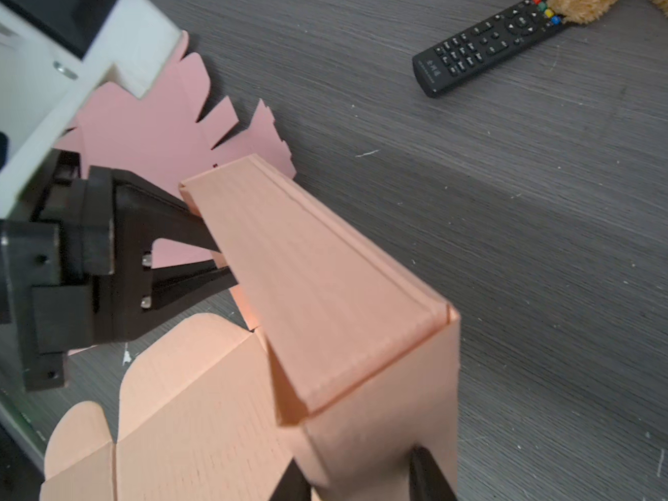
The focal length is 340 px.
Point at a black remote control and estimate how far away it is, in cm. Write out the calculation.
Location: (504, 35)
Opposite edges: (476, 23), (497, 63)
Apparent size = sqrt((497 - 476)**2 + (63 - 23)**2) = 45 px
Real size ~ 4.3 cm
Distance from the camera = focal length * real size / apparent size = 340 * 4.3 / 45 = 32.5 cm
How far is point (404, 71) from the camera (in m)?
0.35
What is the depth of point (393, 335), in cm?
7.1
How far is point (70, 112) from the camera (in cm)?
12.0
